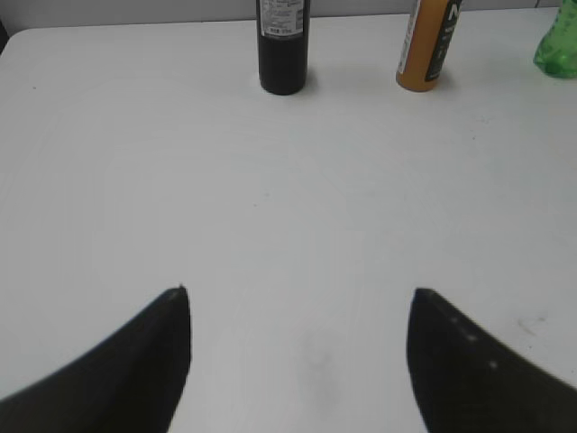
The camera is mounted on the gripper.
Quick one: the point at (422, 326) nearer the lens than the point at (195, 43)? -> yes
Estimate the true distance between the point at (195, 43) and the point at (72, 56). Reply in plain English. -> Close to 166 mm.
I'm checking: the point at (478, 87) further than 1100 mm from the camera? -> no
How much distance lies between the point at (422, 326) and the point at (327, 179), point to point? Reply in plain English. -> Straight line: 371 mm.
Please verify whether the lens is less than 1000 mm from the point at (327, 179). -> yes
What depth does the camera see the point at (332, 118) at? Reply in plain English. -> It's about 542 mm away.
